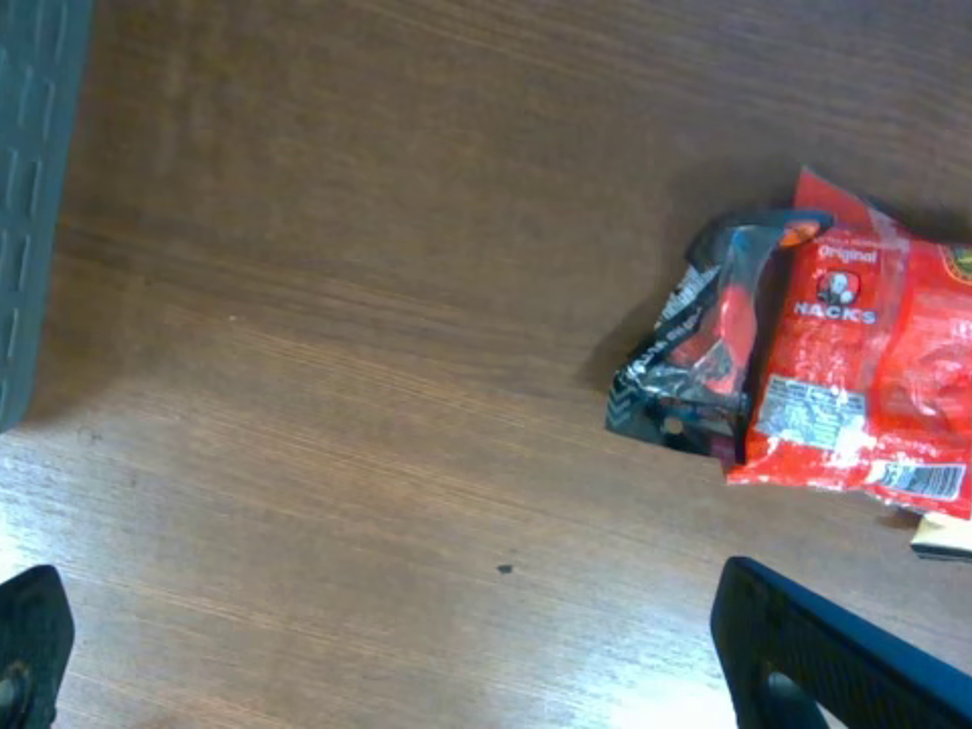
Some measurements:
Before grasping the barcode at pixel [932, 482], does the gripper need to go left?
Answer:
No
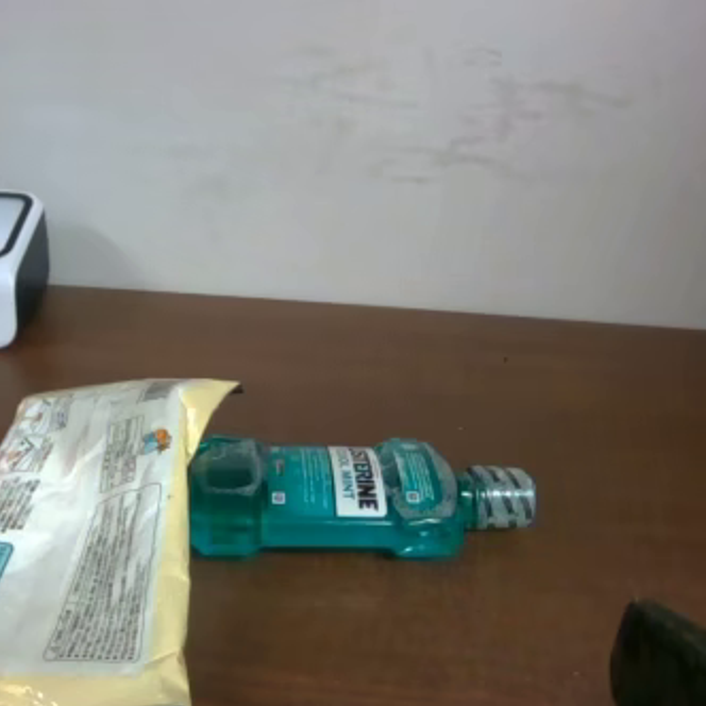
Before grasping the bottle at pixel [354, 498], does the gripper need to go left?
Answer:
No
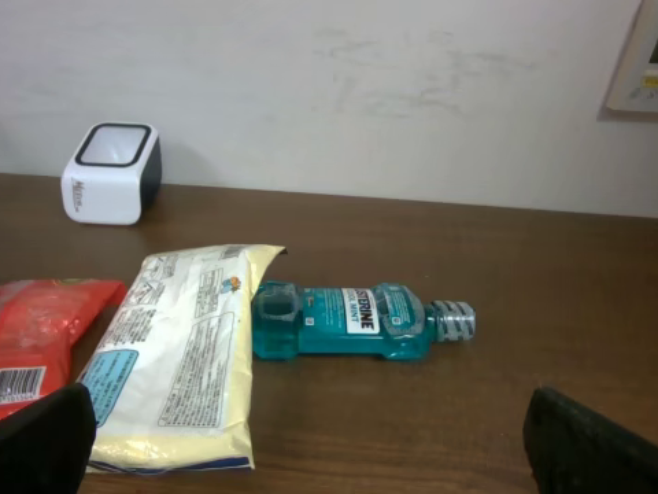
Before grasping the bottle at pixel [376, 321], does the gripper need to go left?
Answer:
No
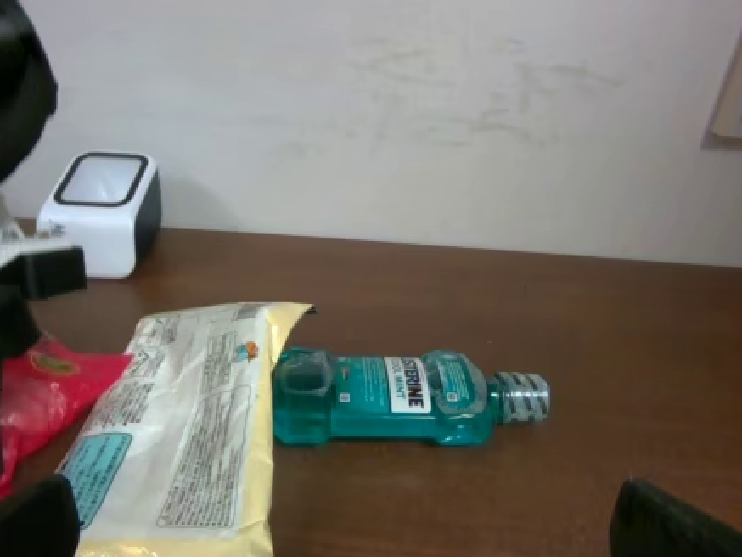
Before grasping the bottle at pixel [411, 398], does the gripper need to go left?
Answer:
No
